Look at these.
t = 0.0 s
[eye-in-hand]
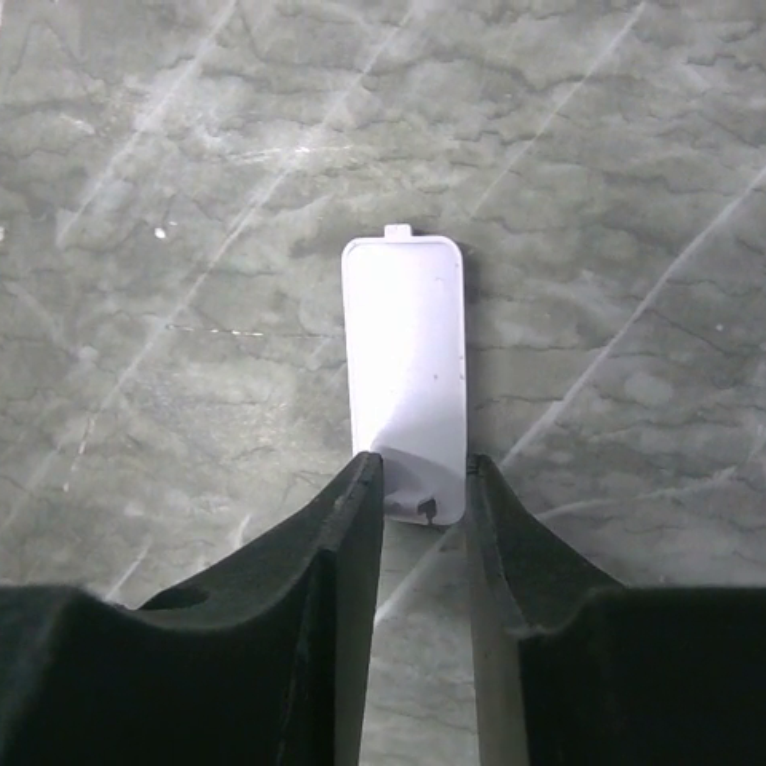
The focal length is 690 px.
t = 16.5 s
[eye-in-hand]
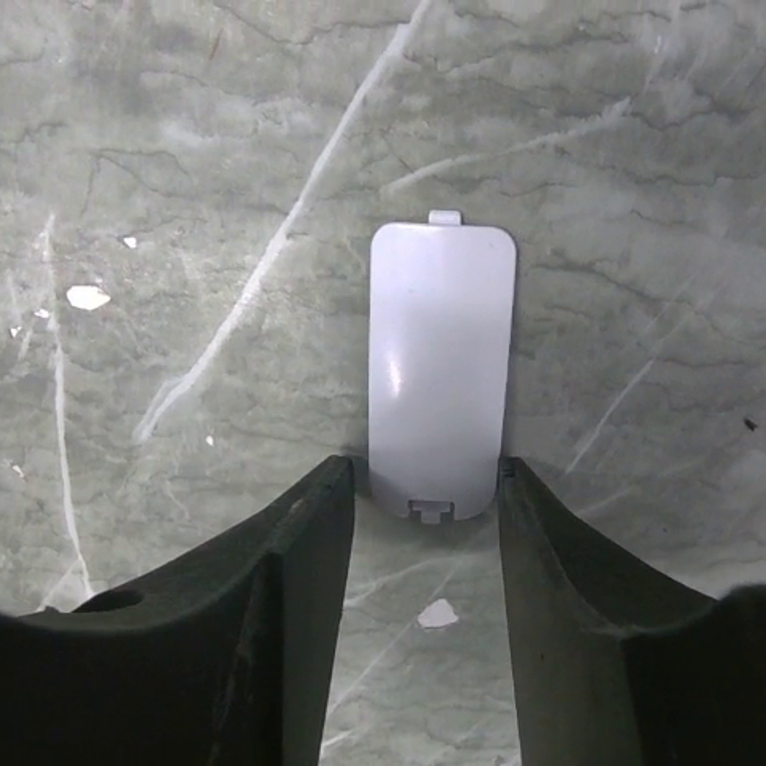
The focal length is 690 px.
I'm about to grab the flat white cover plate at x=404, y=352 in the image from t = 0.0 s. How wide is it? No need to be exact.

approximately 25 millimetres

